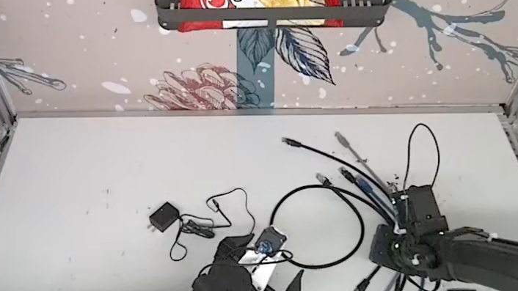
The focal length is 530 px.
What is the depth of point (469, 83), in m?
1.24
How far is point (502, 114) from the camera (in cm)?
127.3
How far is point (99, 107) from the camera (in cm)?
128.0
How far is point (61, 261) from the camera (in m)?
1.00
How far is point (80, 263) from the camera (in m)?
1.00
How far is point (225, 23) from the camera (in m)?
0.93
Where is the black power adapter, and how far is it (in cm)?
(163, 216), 104.0 cm
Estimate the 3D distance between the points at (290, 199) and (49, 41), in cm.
60.9
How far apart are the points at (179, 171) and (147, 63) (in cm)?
26.1
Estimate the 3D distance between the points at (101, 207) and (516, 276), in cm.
76.8
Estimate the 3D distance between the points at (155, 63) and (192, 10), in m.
0.29
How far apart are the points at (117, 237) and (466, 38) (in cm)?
85.0
